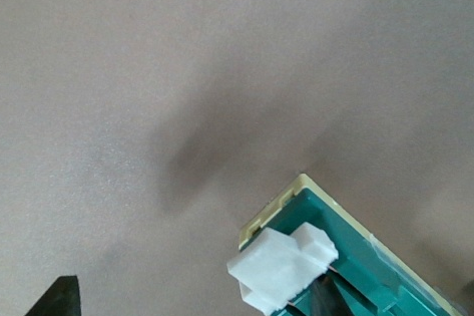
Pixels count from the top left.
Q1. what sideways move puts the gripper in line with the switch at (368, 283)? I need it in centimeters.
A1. Right 6.5 centimeters

